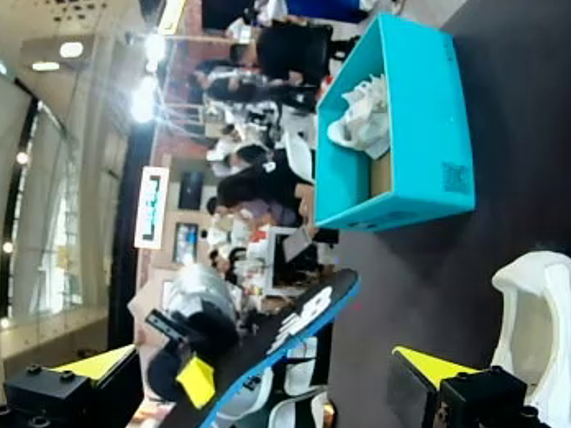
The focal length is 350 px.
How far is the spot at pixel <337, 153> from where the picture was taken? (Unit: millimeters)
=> 792
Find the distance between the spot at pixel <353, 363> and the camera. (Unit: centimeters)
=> 79.4
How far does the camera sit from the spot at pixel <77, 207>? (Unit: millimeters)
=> 6158
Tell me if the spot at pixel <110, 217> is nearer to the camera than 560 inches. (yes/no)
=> yes
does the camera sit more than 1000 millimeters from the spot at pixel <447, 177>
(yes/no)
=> no
